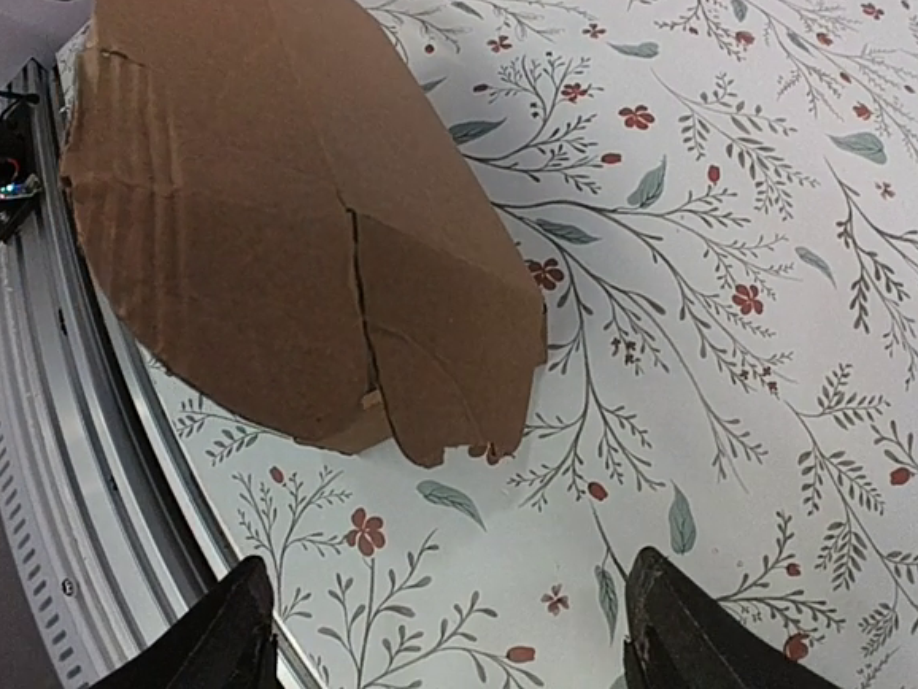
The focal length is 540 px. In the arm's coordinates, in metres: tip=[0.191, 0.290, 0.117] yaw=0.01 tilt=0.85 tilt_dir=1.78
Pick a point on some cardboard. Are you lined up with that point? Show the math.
Cardboard: pixel (293, 235)
Where the gripper would land, going straight down: (511, 549)
Gap right in the picture ≈ -0.016 m
Gap up in the picture ≈ 0.056 m
Picture right, in the arm's axes = (cos(yaw), sin(yaw)) = (cos(0.01), sin(0.01)) = (1.000, 0.010)
Picture up, in the arm's axes = (-sin(yaw), cos(yaw)) = (-0.010, 1.000)
Move = gap right × picture right + gap up × picture up = -0.016 × (1.000, 0.010) + 0.056 × (-0.010, 1.000) = (-0.017, 0.056) m
Goal = tip + move = (0.191, 0.290) + (-0.017, 0.056) = (0.174, 0.346) m
Distance to move = √((-0.017)² + 0.056²) = 0.059 m
Lined up (within 0.02 m)? 0.059 ≥ 0.02, so no
